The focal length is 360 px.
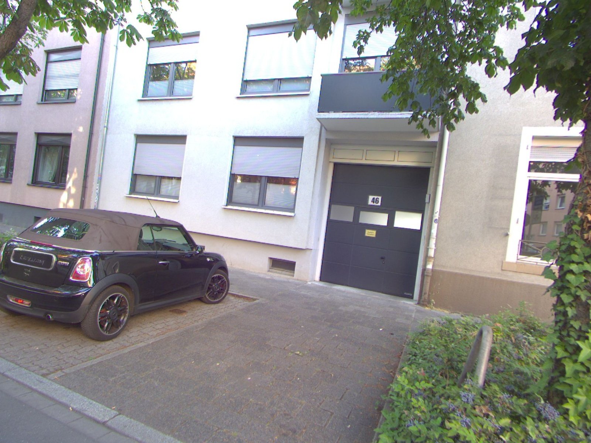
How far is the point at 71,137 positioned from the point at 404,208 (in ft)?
37.2

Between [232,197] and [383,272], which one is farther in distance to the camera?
[232,197]

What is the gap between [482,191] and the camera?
7.84 metres

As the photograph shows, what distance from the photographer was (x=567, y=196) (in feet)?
46.5

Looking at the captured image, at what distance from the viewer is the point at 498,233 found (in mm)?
7704

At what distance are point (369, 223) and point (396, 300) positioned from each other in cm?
192

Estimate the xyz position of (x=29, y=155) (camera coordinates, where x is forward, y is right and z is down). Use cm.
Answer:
(1333, -1011, -243)

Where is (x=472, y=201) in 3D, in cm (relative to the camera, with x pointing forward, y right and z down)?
(791, 370, -40)

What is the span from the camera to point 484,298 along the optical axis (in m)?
7.64

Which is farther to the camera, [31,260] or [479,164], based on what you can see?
[479,164]

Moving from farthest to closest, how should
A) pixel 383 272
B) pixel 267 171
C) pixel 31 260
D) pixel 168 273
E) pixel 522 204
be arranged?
pixel 267 171, pixel 383 272, pixel 522 204, pixel 168 273, pixel 31 260

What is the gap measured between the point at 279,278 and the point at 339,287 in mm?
1549

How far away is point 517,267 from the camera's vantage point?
7522 mm

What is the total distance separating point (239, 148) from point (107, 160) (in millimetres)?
4979

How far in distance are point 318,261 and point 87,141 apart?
8926 mm

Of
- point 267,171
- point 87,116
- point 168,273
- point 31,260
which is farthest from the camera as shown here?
point 87,116

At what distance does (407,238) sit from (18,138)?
14676 mm

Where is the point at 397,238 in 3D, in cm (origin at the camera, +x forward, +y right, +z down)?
(901, 247, 40)

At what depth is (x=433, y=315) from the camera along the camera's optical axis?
291 inches

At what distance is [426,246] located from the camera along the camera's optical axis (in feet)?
26.8

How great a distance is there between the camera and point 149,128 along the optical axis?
36.8 ft

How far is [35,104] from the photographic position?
13.4 meters

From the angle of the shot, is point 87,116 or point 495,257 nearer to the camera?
point 495,257
